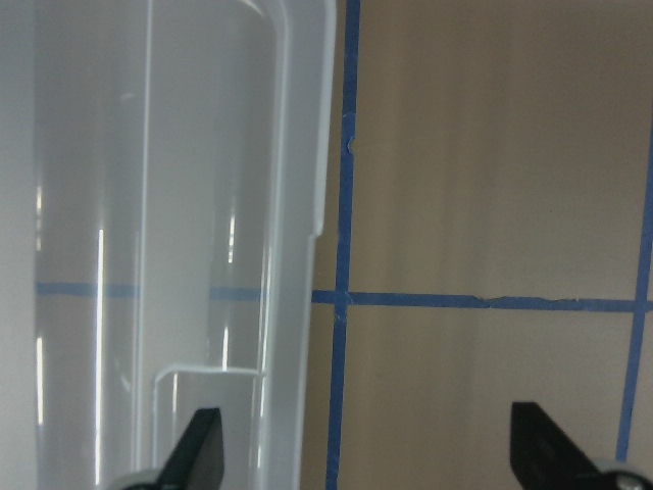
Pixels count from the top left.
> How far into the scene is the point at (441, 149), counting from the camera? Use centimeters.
35.3 centimeters
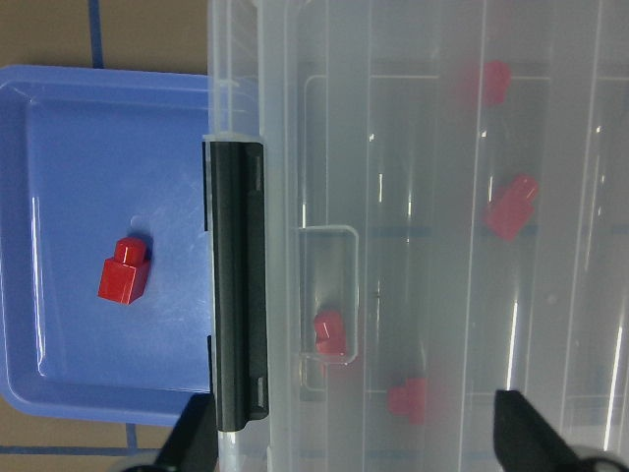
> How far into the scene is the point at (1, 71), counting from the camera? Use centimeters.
38.6 centimeters
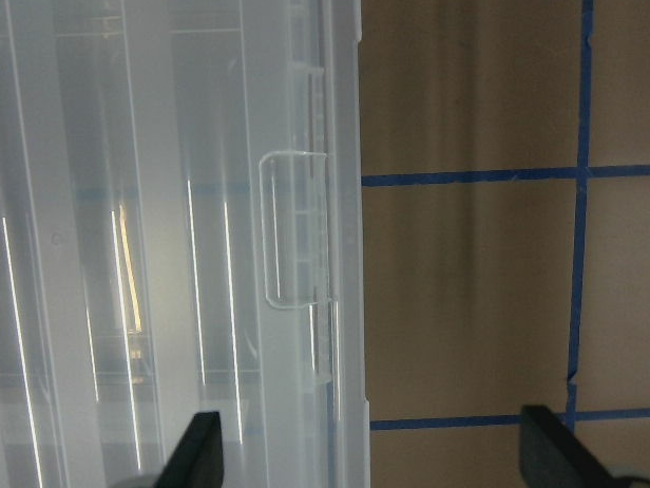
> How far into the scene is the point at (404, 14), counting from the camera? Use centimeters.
42.2 centimeters
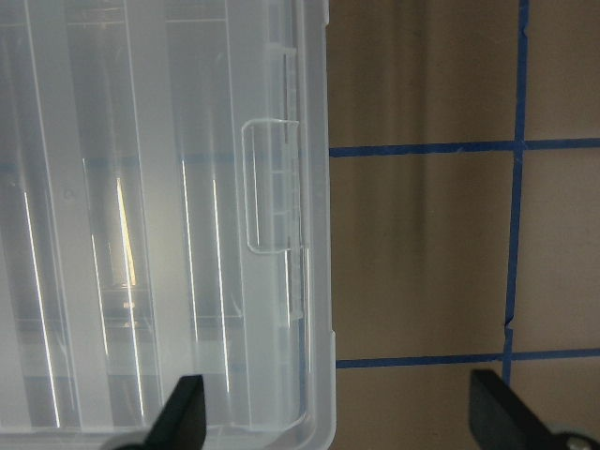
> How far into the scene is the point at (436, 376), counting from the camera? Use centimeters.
50.6 centimeters
